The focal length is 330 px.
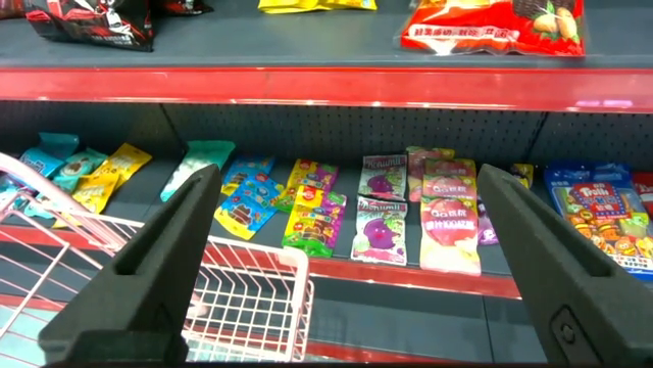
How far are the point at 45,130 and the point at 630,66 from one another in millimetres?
1340

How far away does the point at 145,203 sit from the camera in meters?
0.861

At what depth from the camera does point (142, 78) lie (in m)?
0.406

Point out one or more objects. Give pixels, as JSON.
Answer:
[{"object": "pink wire cart", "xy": [255, 296]}]

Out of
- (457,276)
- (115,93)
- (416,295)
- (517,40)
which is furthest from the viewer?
(416,295)

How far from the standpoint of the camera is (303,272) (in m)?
0.421

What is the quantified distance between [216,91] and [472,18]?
28.9 centimetres

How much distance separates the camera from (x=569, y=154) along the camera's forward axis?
74.6cm

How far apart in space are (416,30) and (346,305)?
0.836m

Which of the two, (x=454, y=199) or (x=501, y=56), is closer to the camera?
(x=501, y=56)

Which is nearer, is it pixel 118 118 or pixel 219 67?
pixel 219 67

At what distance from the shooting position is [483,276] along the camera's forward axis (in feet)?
2.044

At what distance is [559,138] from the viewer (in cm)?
72.3

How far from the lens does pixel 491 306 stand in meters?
0.963

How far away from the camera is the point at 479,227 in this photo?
26.66 inches

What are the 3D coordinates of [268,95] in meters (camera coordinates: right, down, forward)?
(-0.068, -0.108, 0.378)

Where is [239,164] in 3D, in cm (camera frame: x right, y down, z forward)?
(-23.0, -6.8, 85.9)

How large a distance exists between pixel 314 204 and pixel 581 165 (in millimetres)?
601
